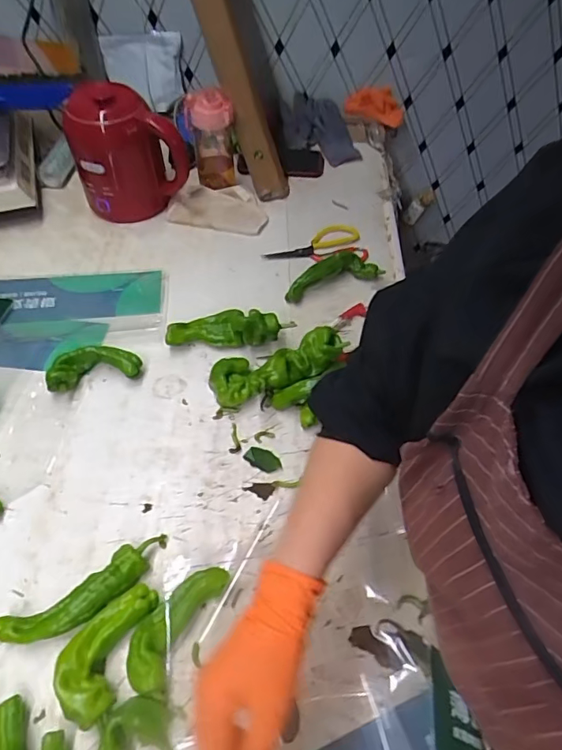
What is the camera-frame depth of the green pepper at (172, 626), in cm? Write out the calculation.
Edge pixels: (209, 567), (137, 694)
Physical size across the line of sight ≈ 14.9 cm
Size in pixels = sqrt((209 - 137)^2 + (694 - 567)^2) = 146 px
Focal length ≈ 490 px
Depth = focal length * physical size / size in pixels = 490 * 14.9 / 146 = 50.0 cm
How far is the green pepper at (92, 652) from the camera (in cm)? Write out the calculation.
Edge pixels: (141, 583), (77, 726)
Physical size across the line of sight ≈ 15.6 cm
Size in pixels = sqrt((141 - 77)^2 + (726 - 583)^2) = 157 px
Depth = focal length * physical size / size in pixels = 490 * 15.6 / 157 = 48.7 cm
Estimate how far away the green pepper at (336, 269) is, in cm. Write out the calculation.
Edge pixels: (285, 301), (384, 271)
Physical size across the line of sight ≈ 17.2 cm
Size in pixels = sqrt((384 - 285)^2 + (301 - 271)^2) = 103 px
Depth = focal length * physical size / size in pixels = 490 * 17.2 / 103 = 81.8 cm
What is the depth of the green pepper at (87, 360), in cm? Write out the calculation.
Edge pixels: (45, 377), (141, 359)
Physical size across the line of sight ≈ 13.9 cm
Size in pixels = sqrt((141 - 45)^2 + (377 - 359)^2) = 98 px
Depth = focal length * physical size / size in pixels = 490 * 13.9 / 98 = 69.5 cm
